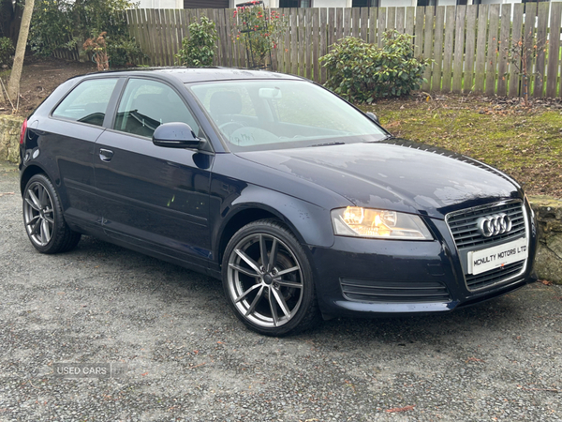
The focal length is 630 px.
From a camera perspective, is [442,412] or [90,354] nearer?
[442,412]

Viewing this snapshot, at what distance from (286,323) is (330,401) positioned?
2.54ft

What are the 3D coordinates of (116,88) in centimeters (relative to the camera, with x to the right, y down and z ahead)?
(-133, -99, 512)

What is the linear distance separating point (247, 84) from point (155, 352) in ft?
7.24

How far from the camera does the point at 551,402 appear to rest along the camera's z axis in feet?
10.2

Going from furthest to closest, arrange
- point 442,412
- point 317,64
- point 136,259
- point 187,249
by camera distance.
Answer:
point 317,64 > point 136,259 > point 187,249 > point 442,412

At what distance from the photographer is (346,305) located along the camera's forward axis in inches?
140

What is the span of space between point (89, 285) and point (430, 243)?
2.76 meters

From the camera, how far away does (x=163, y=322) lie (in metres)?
4.18

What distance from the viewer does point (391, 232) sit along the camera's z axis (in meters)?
3.50

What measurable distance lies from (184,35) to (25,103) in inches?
152

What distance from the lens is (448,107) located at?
9359 millimetres

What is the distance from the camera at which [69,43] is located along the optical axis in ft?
53.8

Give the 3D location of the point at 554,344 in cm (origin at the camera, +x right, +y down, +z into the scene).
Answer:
(163, 80, 379)

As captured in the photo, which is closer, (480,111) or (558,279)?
(558,279)

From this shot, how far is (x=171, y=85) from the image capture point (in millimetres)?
4664

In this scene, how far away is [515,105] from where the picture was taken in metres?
9.22

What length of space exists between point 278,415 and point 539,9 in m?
8.88

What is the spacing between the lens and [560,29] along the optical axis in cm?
978

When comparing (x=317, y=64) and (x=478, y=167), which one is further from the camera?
(x=317, y=64)

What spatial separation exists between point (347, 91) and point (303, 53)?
8.10 ft

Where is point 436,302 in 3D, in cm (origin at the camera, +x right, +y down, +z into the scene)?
(86, 51, 353)

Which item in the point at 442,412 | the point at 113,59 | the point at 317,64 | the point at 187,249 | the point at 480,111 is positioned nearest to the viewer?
the point at 442,412
